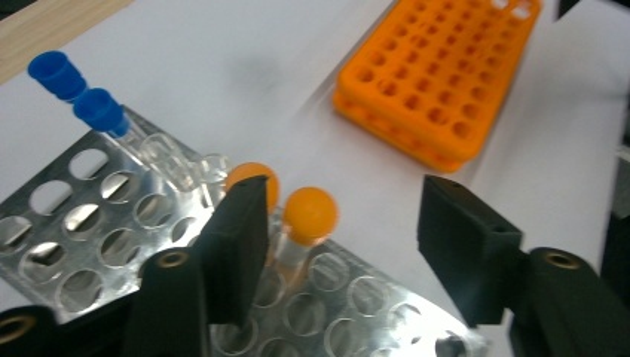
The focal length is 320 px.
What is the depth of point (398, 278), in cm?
24.2
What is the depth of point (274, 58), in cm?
32.2
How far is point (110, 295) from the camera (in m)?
0.149
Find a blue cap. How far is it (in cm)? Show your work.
Position in the image: (54, 70)
Edges: (47, 87), (71, 63)
Size in the image = √((71 - 47)² + (87 - 63)²) = 34 px
Physical size ≈ 1.4 cm
Depth = focal length × physical size / size in the image = 320 × 1.4 / 34 = 13.2 cm
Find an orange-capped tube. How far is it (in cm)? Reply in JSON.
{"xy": [311, 213], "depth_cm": 12.0}
